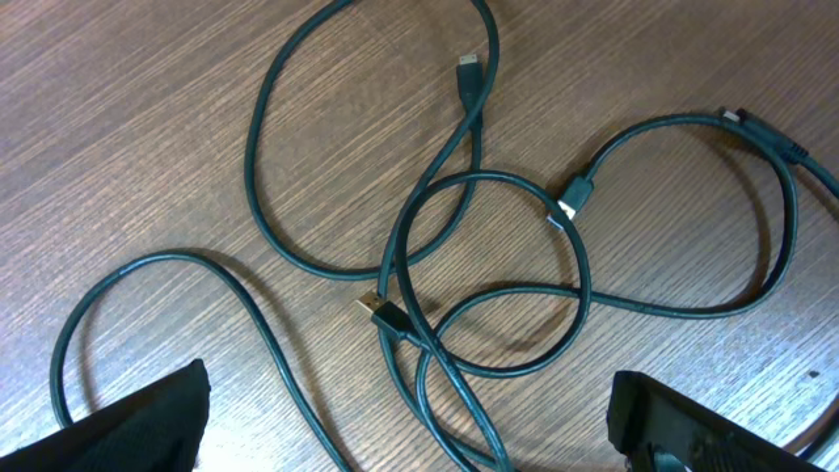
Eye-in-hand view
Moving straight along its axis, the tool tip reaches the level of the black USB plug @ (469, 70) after 19.9 cm.
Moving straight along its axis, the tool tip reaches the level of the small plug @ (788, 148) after 17.2 cm.
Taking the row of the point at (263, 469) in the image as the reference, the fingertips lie above it.
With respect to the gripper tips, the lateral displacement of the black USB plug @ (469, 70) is 3.1 cm to the right.
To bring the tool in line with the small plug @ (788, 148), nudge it right.
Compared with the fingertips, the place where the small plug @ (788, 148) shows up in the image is higher.
